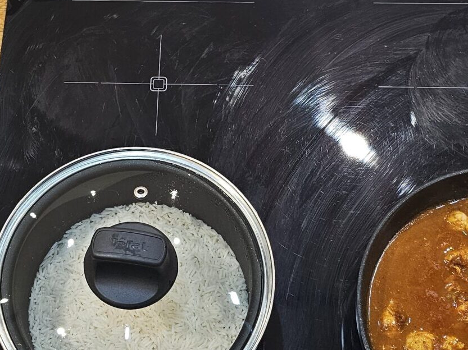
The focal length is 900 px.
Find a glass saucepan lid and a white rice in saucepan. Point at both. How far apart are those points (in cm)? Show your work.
Glass saucepan lid: pixel (132, 284), depth: about 59.4 cm
White rice in saucepan: pixel (146, 331), depth: about 62.5 cm
Offset across the image: about 3.9 cm
Depth offset = 62.5 - 59.4 = 3.1 cm
Total distance = sqrt(offset across the image^2 + depth offset^2) = sqrt(3.9^2 + 3.1^2) = 5.0 cm
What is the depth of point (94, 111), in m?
0.84
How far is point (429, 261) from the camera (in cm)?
69.4
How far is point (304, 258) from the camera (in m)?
0.76
